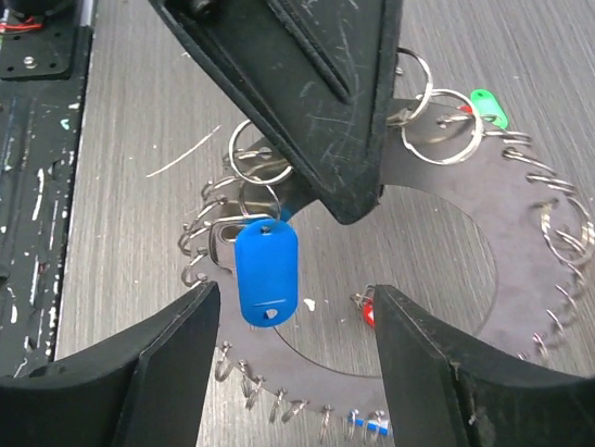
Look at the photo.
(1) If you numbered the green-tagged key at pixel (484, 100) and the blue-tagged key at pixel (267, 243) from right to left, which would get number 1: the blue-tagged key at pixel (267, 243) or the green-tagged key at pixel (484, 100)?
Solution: the green-tagged key
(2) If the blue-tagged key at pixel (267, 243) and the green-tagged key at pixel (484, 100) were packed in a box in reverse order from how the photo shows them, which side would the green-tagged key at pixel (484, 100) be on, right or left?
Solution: left
